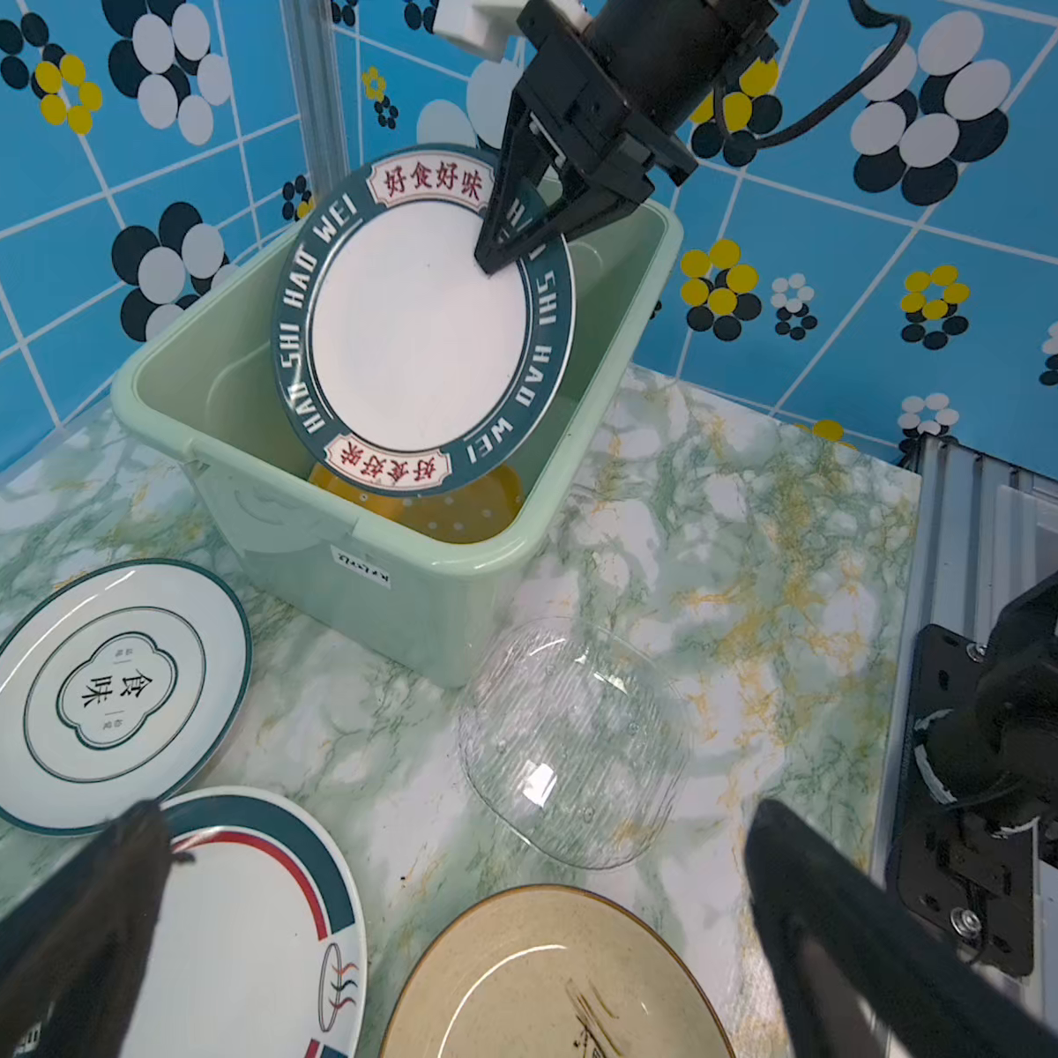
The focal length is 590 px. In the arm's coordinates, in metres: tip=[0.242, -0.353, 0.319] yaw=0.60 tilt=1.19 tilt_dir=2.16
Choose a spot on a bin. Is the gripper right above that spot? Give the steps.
Bin: at (440, 605)
Spot straight below the gripper: (441, 983)
Gap right in the picture: about 0.001 m
Gap up in the picture: about 0.139 m
Picture right, in the arm's axes = (cos(yaw), sin(yaw)) = (cos(0.60), sin(0.60)) = (0.825, 0.565)
Picture up, in the arm's axes = (-sin(yaw), cos(yaw)) = (-0.565, 0.825)
Move = gap right * picture right + gap up * picture up = 0.001 * (0.825, 0.565) + 0.139 * (-0.565, 0.825) = (-0.078, 0.115) m
Goal = tip + move = (0.242, -0.353) + (-0.078, 0.115) = (0.164, -0.238) m
Length of the move = sqrt((-0.078)^2 + 0.115^2) = 0.139 m
Lined up (within 0.02 m)? 0.139 >= 0.02, so no
